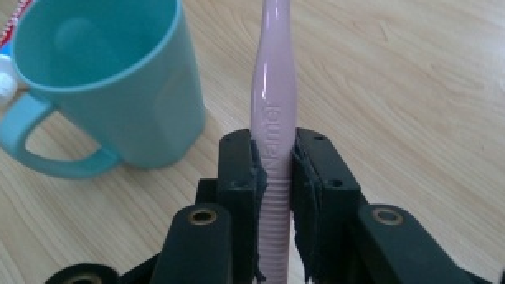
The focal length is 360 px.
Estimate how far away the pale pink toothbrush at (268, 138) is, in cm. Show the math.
Real size ≈ 1.2 cm
Edge pixels: (252, 138), (295, 139)
Apparent size = sqrt((295 - 252)^2 + (139 - 138)^2) = 43 px
Distance from the camera = focal length * real size / apparent size = 360 * 1.2 / 43 = 10.0 cm
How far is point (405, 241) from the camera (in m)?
0.063
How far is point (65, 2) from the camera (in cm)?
19.9
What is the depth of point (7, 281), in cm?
21.9
